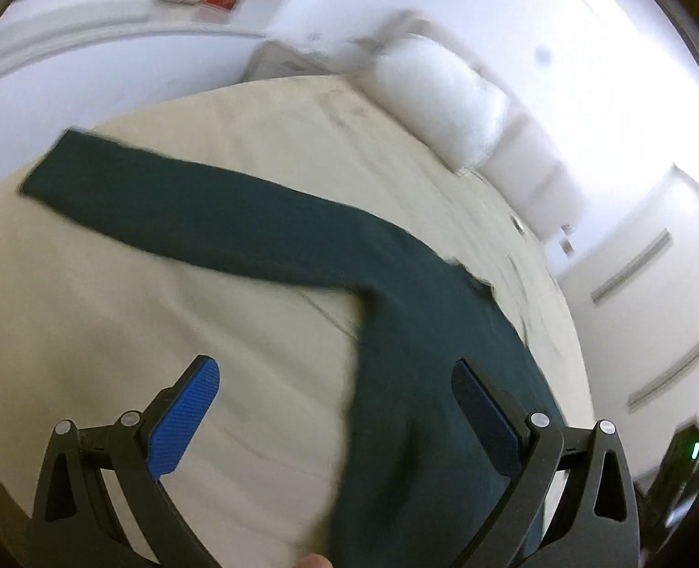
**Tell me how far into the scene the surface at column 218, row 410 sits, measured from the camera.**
It's 170 millimeters away.

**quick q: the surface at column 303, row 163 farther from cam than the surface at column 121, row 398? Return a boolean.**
True

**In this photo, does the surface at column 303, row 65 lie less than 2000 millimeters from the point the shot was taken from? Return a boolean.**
True

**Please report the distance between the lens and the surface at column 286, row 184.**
I'd estimate 344 millimeters.

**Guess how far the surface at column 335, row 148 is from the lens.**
The surface at column 335, row 148 sits about 495 millimeters away.

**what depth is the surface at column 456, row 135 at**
Depth: 980 millimeters.

